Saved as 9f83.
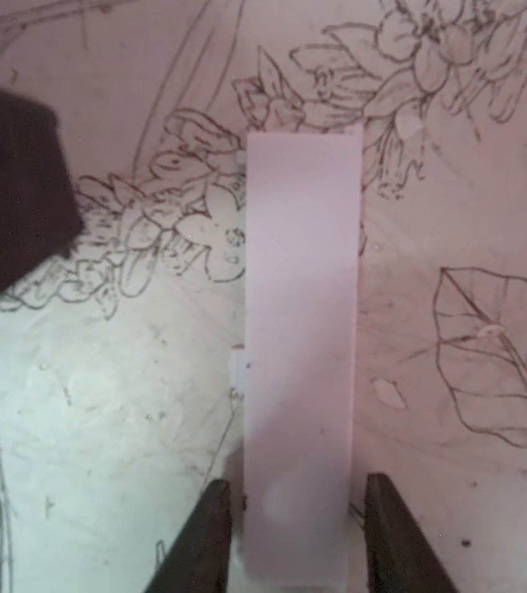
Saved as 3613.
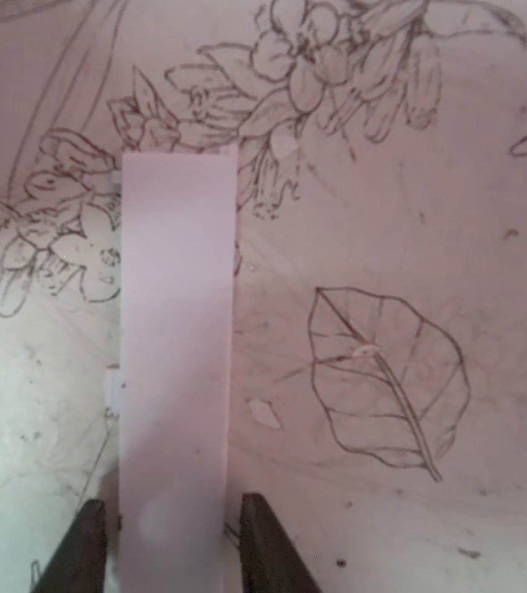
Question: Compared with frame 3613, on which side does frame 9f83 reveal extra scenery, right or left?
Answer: left

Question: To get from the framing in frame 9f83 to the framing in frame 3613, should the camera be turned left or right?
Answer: right

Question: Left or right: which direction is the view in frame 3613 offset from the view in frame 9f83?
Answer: right

